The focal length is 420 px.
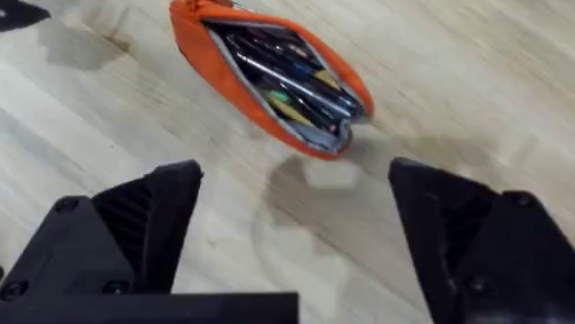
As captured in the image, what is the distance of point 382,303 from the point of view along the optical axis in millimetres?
464

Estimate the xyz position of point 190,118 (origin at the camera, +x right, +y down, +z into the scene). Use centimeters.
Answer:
(-11.0, -5.0, 47.5)

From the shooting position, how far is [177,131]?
1.563 ft

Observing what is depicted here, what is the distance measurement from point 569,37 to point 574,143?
115mm

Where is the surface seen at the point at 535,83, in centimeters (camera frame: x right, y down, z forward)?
(26.7, -8.5, 44.4)

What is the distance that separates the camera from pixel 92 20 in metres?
0.481

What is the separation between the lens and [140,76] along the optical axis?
478 millimetres

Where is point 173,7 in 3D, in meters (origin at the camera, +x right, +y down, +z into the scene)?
(-0.111, -0.150, 0.399)

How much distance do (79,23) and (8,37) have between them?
0.088 metres

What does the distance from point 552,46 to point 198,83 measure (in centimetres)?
39.0

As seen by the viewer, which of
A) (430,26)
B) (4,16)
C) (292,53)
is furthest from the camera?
(430,26)

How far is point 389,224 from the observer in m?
0.460

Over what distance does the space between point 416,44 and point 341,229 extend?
220 millimetres

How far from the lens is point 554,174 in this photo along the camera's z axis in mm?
445

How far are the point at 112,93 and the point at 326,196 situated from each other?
0.892ft

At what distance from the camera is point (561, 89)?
0.442 m

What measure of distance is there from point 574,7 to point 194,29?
1.316ft

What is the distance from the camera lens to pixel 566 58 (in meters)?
0.440

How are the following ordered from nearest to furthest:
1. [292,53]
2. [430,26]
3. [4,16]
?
[4,16] < [292,53] < [430,26]

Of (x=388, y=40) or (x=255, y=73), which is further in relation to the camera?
(x=388, y=40)

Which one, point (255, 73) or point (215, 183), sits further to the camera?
point (215, 183)

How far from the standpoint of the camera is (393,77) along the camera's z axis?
0.455m
